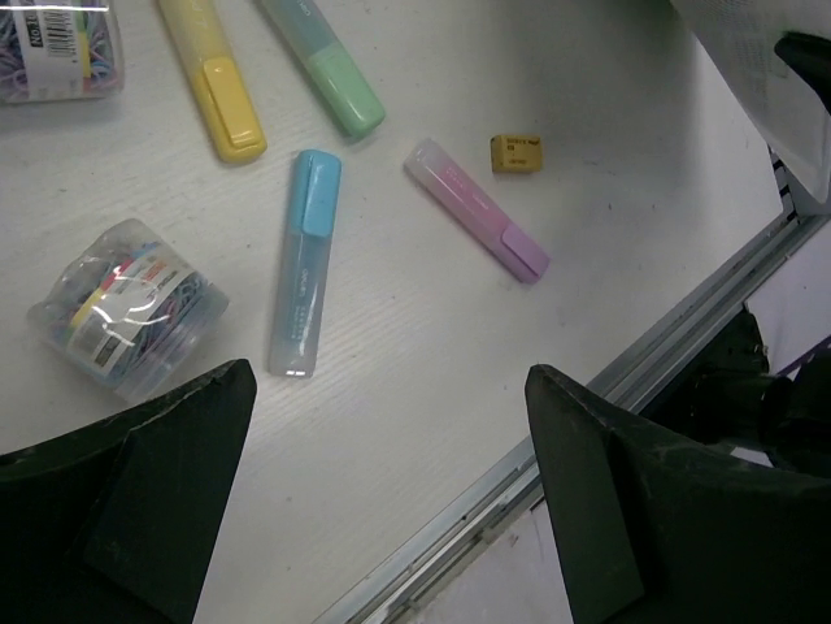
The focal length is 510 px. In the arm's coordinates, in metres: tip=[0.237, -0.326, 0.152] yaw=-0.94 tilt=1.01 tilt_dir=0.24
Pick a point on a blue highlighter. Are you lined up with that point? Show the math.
Blue highlighter: at (301, 260)
Going straight down, the gripper lands at: (267, 353)
Error right in the image ≈ 0.014 m
Error up in the image ≈ 0.047 m
Image right, in the arm's axes = (cos(yaw), sin(yaw)) = (cos(-0.94), sin(-0.94)) = (0.590, -0.808)
Image up, in the arm's axes = (-sin(yaw), cos(yaw)) = (0.808, 0.590)
Move = error right · image right + error up · image up = 0.014 · (0.590, -0.808) + 0.047 · (0.808, 0.590) = (0.046, 0.016) m
Goal = tip + move = (0.237, -0.326) + (0.046, 0.016) = (0.283, -0.310) m
Length of the move = √(0.046² + 0.016²) = 0.049 m
Lined up (within 0.02 m)? 0.049 ≥ 0.02, so no
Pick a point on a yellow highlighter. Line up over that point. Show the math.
Yellow highlighter: at (214, 78)
Going straight down, the gripper lands at: (267, 353)
Error right in the image ≈ -0.030 m
Error up in the image ≈ 0.127 m
Image right, in the arm's axes = (cos(yaw), sin(yaw)) = (cos(-0.94), sin(-0.94)) = (0.590, -0.808)
Image up, in the arm's axes = (-sin(yaw), cos(yaw)) = (0.808, 0.590)
Move = error right · image right + error up · image up = -0.030 · (0.590, -0.808) + 0.127 · (0.808, 0.590) = (0.085, 0.099) m
Goal = tip + move = (0.237, -0.326) + (0.085, 0.099) = (0.322, -0.227) m
Length of the move = √(0.085² + 0.099²) = 0.130 m
Lined up to begin with (within 0.02 m)? 0.130 ≥ 0.02, so no
